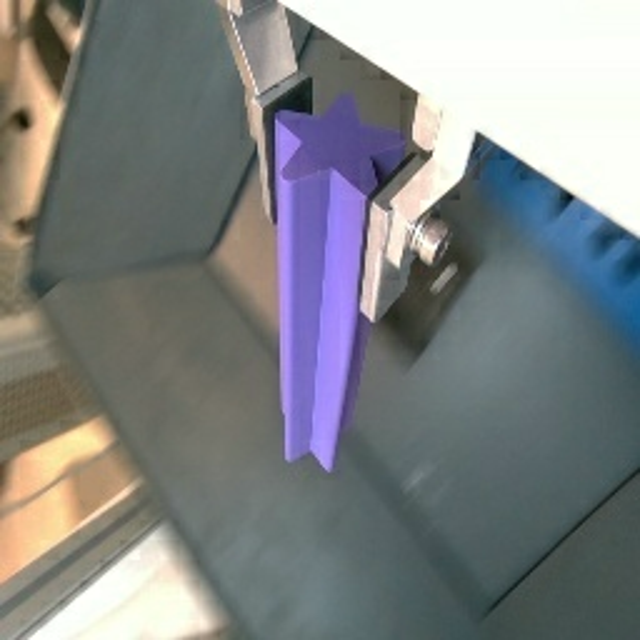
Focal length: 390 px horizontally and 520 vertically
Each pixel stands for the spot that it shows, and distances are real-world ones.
The segment joining point (161, 321) and point (526, 526) has a length of 48.4 cm.
The range from the camera to point (51, 606) is 39.7 cm.
The camera sees point (161, 321) at a depth of 53.0 cm.
